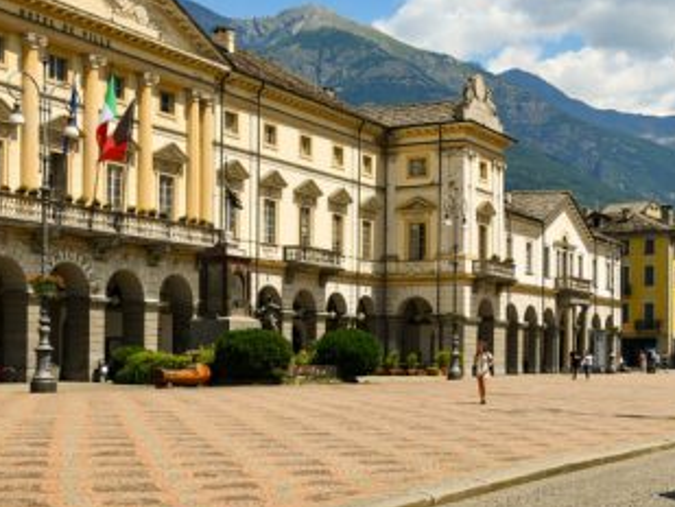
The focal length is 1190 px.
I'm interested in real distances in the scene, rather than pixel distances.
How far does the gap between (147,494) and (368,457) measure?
4.98 meters

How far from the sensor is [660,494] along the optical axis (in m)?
14.1

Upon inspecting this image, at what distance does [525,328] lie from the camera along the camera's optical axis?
78.7m

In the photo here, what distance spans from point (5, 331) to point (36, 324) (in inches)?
43.2

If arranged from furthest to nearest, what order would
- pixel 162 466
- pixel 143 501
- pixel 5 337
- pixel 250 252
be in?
1. pixel 250 252
2. pixel 5 337
3. pixel 162 466
4. pixel 143 501

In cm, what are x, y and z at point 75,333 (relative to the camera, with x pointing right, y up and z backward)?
(-1022, -311, -4732)

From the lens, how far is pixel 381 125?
230ft

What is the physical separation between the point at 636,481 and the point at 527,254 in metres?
63.6

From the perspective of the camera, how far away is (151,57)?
51.9 meters

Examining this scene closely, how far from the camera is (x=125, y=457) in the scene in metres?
16.4

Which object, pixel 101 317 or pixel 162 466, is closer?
pixel 162 466

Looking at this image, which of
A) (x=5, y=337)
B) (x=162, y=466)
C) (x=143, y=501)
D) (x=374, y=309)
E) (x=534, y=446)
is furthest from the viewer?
(x=374, y=309)

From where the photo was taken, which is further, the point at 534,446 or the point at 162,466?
the point at 534,446

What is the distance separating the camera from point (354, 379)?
46.9 metres

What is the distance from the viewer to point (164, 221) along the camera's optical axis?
167 ft

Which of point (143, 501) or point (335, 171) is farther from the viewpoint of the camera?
point (335, 171)

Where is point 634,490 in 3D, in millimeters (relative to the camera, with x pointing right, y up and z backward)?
(3655, -2917, -14556)

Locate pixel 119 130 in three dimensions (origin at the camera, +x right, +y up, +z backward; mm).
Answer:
(-7625, 4320, -42224)

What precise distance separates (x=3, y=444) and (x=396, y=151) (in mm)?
54369

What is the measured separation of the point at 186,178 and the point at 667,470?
39.8 m

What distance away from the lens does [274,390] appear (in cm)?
3724

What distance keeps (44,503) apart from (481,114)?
202 feet

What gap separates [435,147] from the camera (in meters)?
69.3
